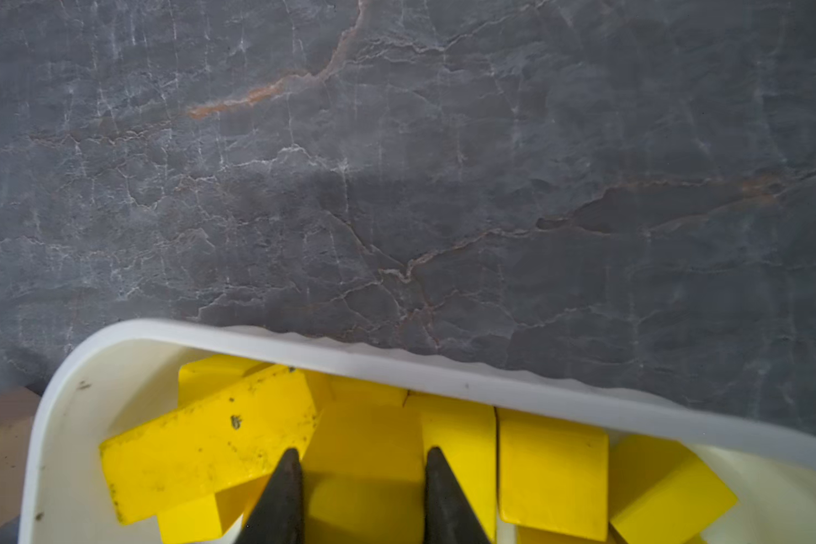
The true width of the yellow block located at (x=668, y=495) is 2.9 cm.
